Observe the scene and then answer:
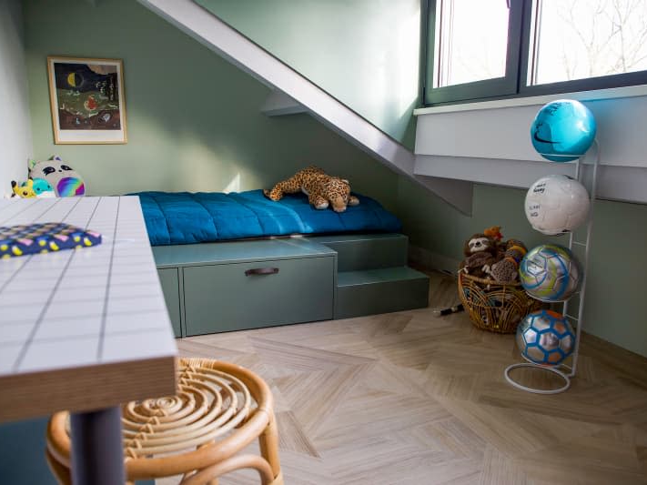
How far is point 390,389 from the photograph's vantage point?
2.07 metres

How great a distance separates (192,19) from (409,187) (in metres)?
2.32

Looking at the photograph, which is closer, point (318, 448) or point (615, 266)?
point (318, 448)

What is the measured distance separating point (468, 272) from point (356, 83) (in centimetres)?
119

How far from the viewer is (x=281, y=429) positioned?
5.85ft

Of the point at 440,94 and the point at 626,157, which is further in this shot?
the point at 440,94

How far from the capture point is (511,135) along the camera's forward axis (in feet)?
7.55

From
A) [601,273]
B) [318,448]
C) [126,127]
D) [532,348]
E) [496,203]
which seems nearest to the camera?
[318,448]

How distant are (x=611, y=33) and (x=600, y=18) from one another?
0.09 meters

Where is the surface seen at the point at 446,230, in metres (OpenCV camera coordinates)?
(0.89, -0.09, 3.72)

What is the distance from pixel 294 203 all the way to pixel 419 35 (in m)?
1.27

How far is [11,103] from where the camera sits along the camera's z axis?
9.83ft

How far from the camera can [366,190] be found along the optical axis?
446 centimetres

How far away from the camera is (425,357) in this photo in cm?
236

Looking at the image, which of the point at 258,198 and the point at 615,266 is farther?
the point at 258,198

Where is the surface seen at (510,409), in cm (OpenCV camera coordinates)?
(69, 62, 191)

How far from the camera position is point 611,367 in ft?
7.33

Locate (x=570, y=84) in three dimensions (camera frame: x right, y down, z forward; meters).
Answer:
(1.02, -0.65, 2.11)

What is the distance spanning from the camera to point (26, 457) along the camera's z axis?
0.95 meters

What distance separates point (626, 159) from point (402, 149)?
140 centimetres

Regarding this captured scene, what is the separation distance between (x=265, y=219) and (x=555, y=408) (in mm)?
1847

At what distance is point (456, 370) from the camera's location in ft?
7.32

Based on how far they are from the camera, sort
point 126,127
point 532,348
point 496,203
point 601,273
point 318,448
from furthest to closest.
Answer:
point 126,127 > point 496,203 > point 601,273 > point 532,348 > point 318,448
